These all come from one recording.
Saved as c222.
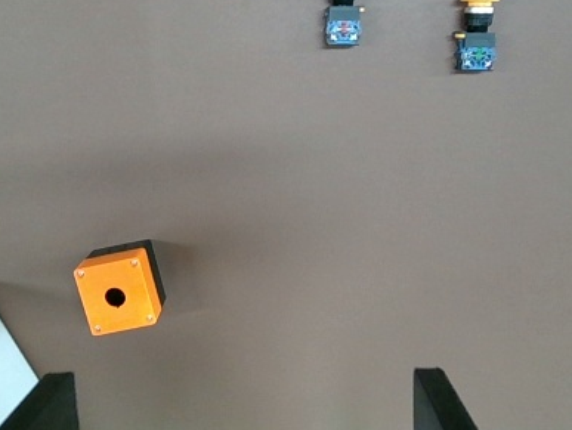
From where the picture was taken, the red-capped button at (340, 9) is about 22.3 inches away.
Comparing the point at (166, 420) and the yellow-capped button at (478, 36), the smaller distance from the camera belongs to the yellow-capped button at (478, 36).
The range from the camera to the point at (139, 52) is 23.6 inches.
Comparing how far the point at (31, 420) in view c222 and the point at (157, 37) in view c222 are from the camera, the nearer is the point at (31, 420) in view c222.
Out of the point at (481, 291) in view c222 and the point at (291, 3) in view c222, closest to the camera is the point at (291, 3) in view c222.
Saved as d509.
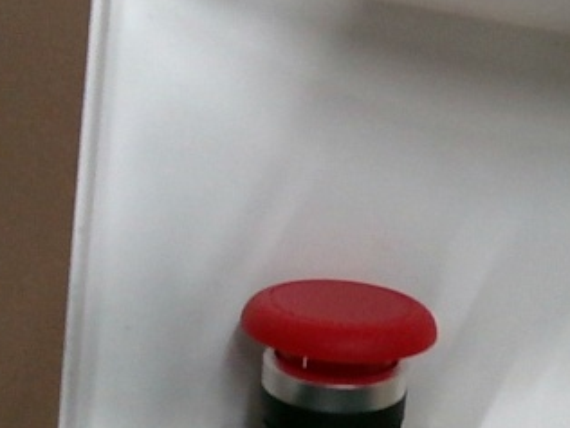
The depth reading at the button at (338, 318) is 5.2 inches.
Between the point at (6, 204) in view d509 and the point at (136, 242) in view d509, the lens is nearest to the point at (136, 242) in view d509.
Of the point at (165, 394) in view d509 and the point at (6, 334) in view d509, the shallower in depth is the point at (165, 394) in view d509.
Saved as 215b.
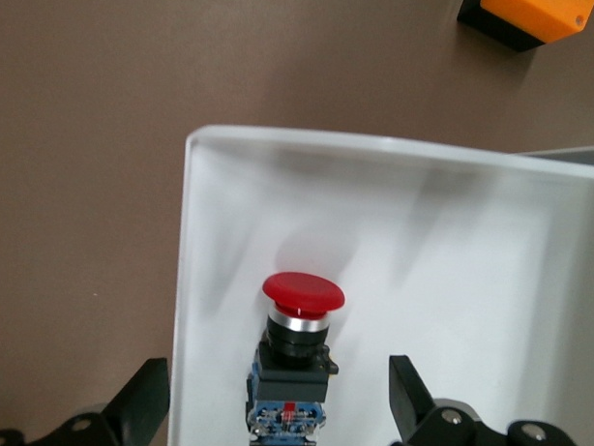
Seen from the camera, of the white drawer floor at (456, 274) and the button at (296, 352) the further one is the white drawer floor.
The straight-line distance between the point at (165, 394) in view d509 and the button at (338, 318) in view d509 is 1.8 inches.
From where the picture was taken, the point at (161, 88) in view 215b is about 11.8 inches away.
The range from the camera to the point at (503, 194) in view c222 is 25.6 inches.
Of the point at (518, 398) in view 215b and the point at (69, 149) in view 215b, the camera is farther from the point at (69, 149) in view 215b.
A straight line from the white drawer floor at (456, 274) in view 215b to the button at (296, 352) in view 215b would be 3.9 inches long.
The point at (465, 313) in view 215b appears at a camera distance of 8.2 inches.
